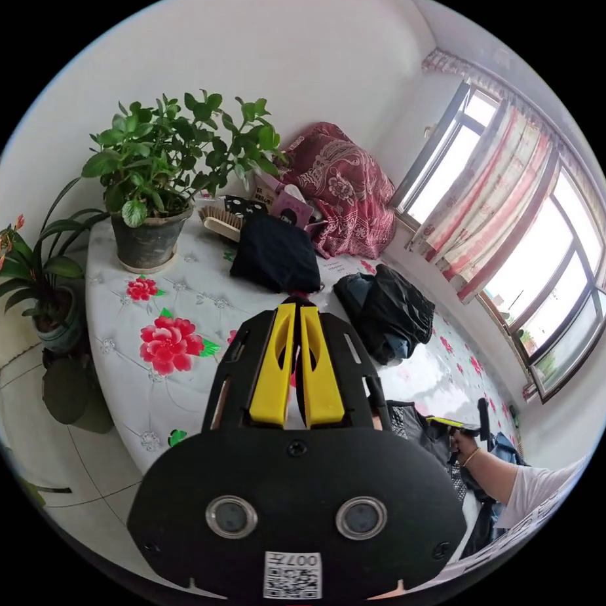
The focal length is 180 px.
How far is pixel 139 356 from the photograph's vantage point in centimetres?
28.0

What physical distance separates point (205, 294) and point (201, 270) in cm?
10.5

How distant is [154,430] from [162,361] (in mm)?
140

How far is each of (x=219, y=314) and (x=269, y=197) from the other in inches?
30.35

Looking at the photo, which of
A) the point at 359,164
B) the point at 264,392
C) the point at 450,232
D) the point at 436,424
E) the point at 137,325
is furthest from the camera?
the point at 450,232

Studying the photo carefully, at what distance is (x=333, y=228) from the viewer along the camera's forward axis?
0.91 metres

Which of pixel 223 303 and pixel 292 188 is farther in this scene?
pixel 292 188

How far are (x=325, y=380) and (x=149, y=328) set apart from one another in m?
0.44

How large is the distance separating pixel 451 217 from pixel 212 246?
1850 millimetres

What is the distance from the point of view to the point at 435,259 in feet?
4.56

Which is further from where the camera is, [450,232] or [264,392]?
[450,232]

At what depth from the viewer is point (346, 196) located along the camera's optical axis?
87.0cm

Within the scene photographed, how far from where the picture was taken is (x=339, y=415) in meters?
0.06

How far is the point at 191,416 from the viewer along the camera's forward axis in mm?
264

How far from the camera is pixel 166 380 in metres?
0.28

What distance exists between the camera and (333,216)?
879 millimetres

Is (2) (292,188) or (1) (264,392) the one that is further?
(2) (292,188)

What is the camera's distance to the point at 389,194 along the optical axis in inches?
48.40

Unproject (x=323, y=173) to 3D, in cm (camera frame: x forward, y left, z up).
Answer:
(84.0, -10.9, 68.8)

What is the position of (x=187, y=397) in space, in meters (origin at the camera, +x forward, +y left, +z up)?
(0.284, 0.220, -0.181)

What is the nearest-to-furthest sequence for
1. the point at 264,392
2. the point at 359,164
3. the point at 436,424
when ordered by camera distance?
the point at 264,392
the point at 436,424
the point at 359,164

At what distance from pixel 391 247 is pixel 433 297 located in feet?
2.10

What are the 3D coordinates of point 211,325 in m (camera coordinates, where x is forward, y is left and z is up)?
(0.421, 0.227, -0.054)
